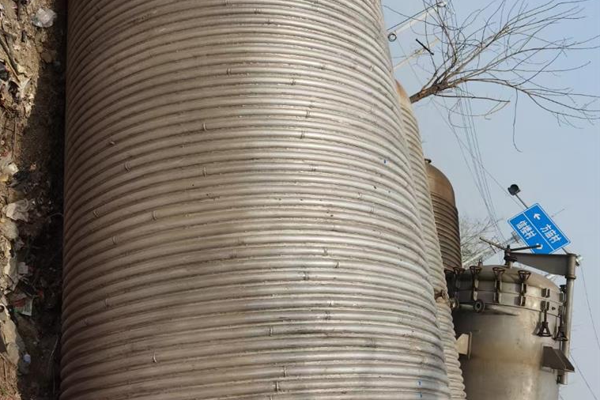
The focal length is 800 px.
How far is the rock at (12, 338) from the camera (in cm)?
340.0
